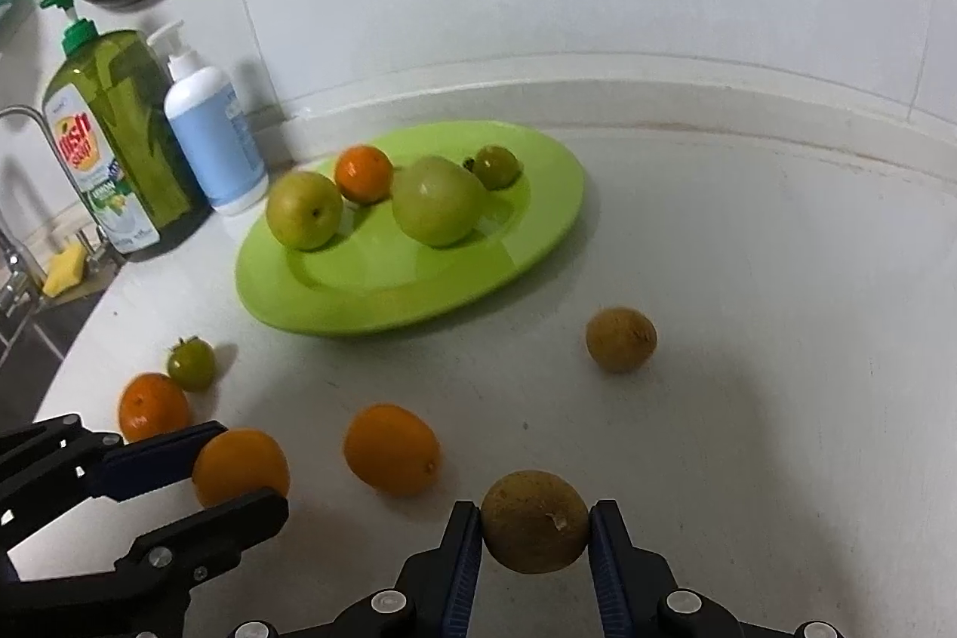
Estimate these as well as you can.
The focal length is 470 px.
Operator: Ignore everything else; how wide is the brown fruit at (533,518)? [m]
Robot: 0.027
